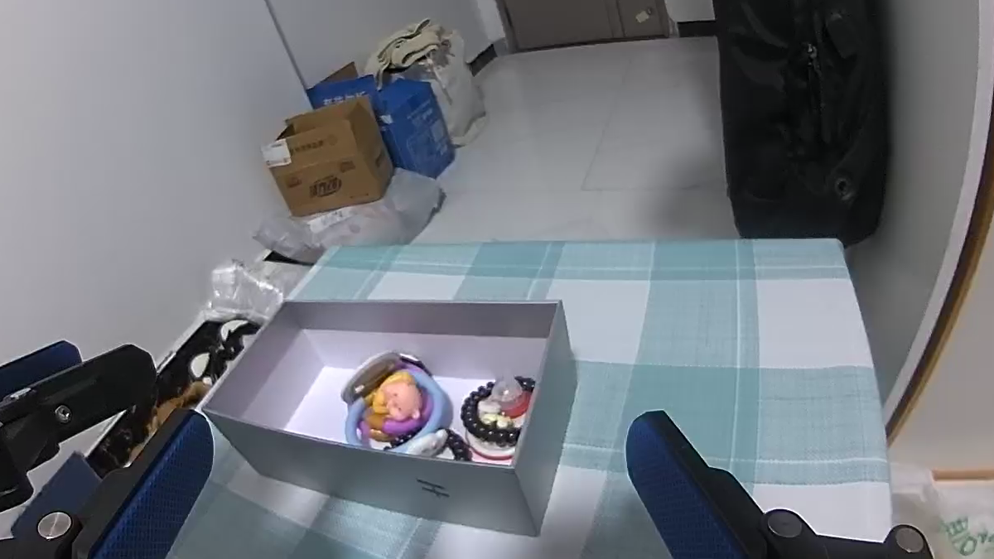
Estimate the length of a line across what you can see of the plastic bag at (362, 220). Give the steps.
True size ≈ 46.0 cm
Edge pixels: (277, 253), (441, 191)
Apparent size = √((441 − 277)² + (253 − 191)²) = 175 px
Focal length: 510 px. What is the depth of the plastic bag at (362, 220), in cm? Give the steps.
Distance from the camera = focal length × true size ÷ apparent size = 510 × 46.0 ÷ 175 = 134.1 cm
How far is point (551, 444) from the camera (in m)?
0.224
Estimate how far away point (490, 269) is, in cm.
38.9
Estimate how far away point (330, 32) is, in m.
1.504
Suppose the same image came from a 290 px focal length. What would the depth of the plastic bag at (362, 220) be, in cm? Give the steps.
Distance from the camera = focal length × true size ÷ apparent size = 290 × 46.0 ÷ 175 = 76.2 cm
